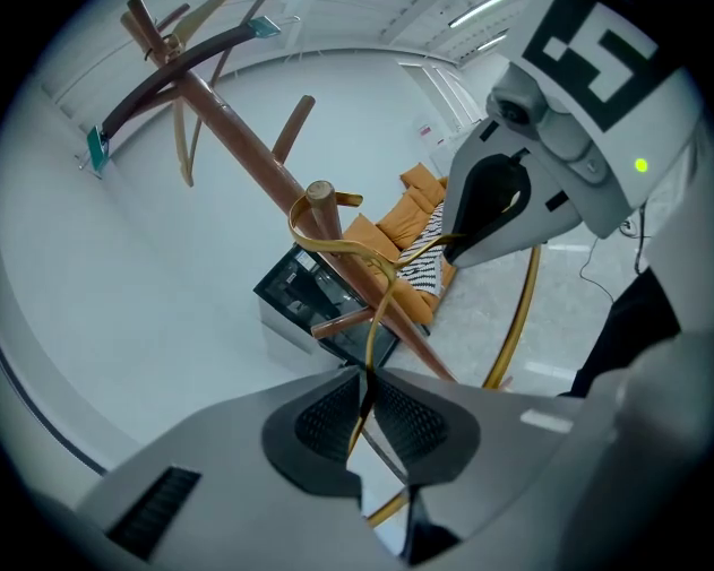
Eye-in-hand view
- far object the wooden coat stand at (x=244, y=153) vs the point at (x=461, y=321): the point at (x=461, y=321)
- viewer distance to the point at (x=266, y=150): 5 inches
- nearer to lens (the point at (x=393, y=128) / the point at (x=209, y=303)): the point at (x=209, y=303)
